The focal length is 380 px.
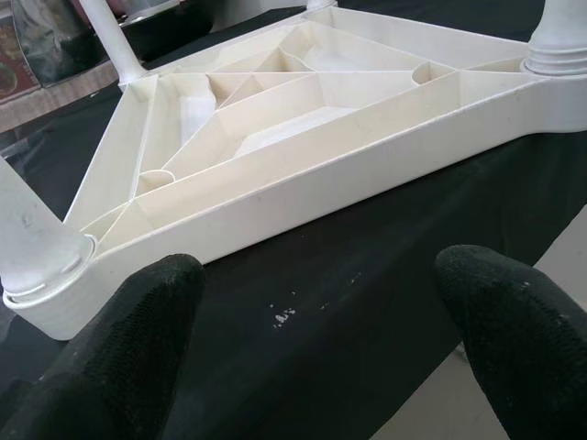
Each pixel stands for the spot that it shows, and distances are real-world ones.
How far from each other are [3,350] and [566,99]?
0.327m

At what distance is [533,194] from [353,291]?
0.130 m

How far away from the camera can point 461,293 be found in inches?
3.42

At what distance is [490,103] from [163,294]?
19.1 centimetres

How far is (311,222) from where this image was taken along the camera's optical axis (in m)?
0.209

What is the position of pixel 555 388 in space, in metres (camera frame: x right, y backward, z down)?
(0.043, -0.061, 0.027)

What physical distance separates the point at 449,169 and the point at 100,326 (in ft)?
0.652

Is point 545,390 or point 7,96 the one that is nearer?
point 545,390

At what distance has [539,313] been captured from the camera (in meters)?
0.066

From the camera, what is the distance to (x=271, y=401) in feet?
0.504

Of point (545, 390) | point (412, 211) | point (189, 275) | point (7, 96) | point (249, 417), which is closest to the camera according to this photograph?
point (545, 390)

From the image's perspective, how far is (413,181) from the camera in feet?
0.703

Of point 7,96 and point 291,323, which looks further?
point 7,96

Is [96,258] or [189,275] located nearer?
[189,275]

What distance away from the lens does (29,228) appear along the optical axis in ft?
0.529

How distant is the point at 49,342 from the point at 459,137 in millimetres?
243

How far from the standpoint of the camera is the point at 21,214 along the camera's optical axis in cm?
15.8

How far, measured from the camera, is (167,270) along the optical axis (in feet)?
0.274

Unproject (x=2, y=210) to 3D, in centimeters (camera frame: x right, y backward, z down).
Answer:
(-12.1, -15.2, -0.5)

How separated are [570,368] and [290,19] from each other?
0.465 m

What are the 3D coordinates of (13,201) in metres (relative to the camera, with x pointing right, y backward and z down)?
(-0.118, -0.155, -0.009)

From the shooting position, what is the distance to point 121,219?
0.654 feet

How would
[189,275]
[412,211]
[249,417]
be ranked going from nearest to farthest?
[189,275] → [249,417] → [412,211]
